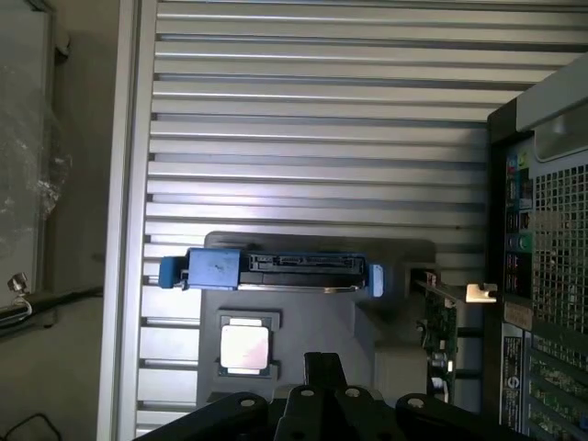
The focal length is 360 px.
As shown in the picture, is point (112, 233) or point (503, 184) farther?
point (112, 233)

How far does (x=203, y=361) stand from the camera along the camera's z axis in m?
0.331

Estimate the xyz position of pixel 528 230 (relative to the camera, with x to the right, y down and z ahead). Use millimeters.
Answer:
(189, 4, 288)

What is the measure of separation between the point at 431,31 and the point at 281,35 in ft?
0.479

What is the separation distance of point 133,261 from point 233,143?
0.148 m

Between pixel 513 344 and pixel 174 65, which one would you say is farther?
pixel 174 65

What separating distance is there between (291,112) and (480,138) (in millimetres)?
182

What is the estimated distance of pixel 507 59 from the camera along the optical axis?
13.68 inches

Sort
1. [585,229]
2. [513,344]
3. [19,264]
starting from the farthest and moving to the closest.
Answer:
[19,264]
[513,344]
[585,229]

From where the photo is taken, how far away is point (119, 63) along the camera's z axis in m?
0.354

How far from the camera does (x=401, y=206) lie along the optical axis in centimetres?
34.2

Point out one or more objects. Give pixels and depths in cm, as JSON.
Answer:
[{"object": "square CPU chip", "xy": [246, 346], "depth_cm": 31.8}]

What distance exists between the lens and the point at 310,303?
0.331 meters

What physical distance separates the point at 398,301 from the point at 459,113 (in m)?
0.189

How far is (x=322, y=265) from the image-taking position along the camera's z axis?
0.613 feet

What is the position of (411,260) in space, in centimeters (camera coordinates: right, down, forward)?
(11.0, 3.3, 33.8)

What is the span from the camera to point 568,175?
0.248m

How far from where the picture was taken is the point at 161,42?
0.355m
